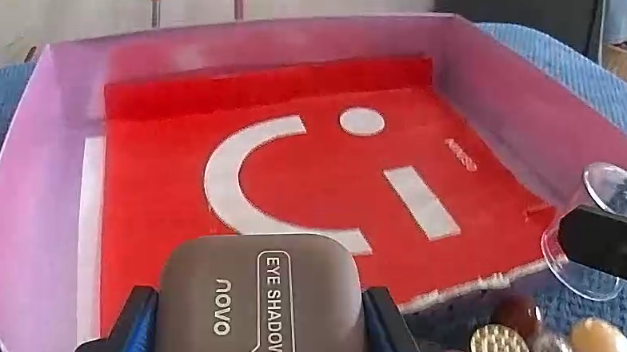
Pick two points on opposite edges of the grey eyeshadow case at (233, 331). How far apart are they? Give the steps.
Real size: about 4.6 cm
Opposite edges: (156, 333), (364, 329)
Size in the image = sqrt((364 - 156)^2 + (333 - 329)^2) = 208 px
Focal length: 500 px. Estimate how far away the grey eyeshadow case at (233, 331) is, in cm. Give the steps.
Distance from the camera = focal length * real size / size in the image = 500 * 4.6 / 208 = 11.1 cm
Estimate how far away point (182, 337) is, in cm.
10.2
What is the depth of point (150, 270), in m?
0.237
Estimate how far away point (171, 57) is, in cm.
33.4
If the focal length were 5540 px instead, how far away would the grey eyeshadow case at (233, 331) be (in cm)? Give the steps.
Distance from the camera = focal length * real size / size in the image = 5540 * 4.6 / 208 = 122.5 cm
